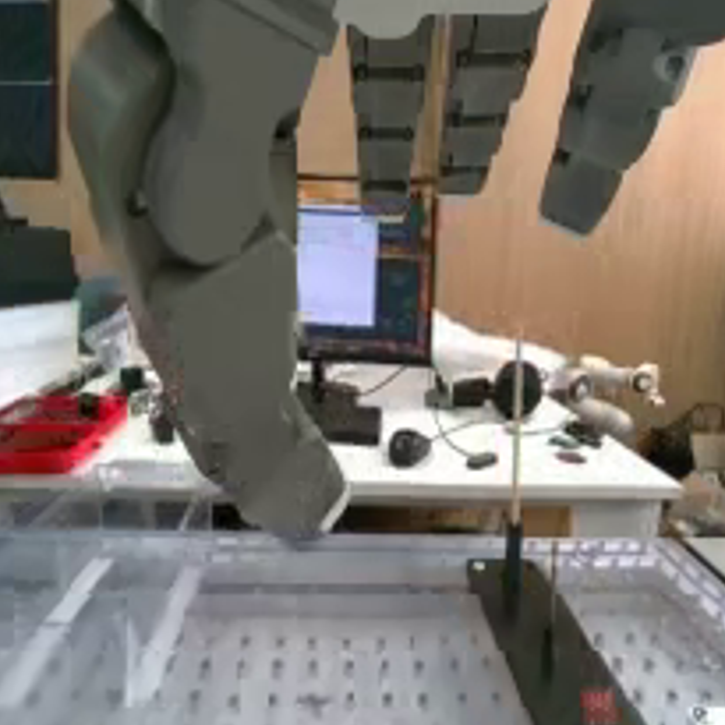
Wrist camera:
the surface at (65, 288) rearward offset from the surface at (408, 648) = 34.0 inches
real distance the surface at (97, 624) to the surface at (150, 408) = 31.2 inches
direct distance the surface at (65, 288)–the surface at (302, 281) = 24.7 inches
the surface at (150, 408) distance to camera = 39.5 inches
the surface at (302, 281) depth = 43.2 inches
